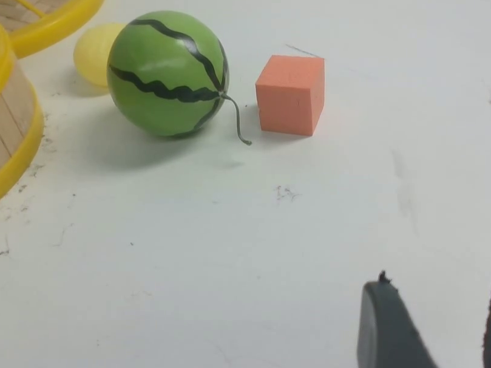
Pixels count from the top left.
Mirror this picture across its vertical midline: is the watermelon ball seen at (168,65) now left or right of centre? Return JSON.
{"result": "right"}
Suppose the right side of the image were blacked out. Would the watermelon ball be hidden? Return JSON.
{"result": "no"}
